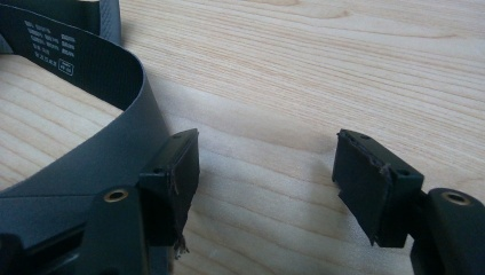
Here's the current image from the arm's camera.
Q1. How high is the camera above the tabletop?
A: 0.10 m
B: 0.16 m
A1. A

